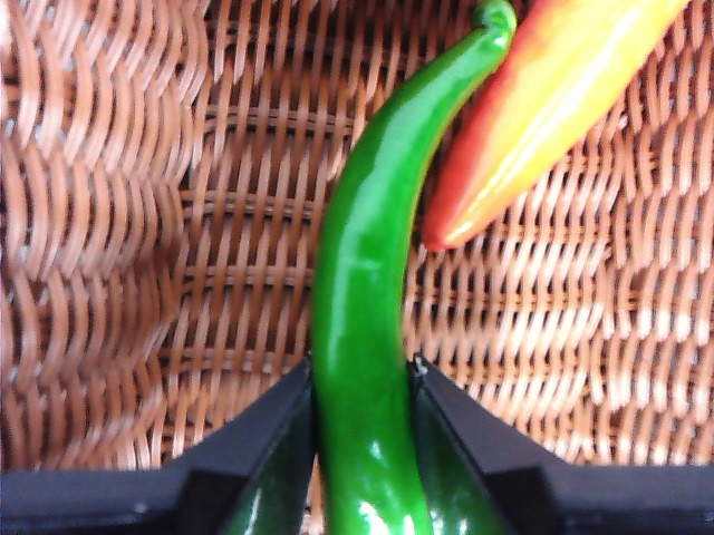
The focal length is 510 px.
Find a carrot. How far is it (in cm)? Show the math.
Pixel: (546, 100)
Edges: (491, 76), (578, 138)
Span in pixels = √((578 − 491)² + (138 − 76)²) = 107 px
Actual span ≈ 2.8 cm
Distance = focal length × actual span ÷ span in pixels = 510 × 2.8 ÷ 107 = 13.3 cm
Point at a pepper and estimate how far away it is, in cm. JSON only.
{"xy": [364, 336], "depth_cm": 10.2}
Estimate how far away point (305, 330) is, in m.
0.149
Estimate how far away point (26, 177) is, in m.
0.093
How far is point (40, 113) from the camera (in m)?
0.094
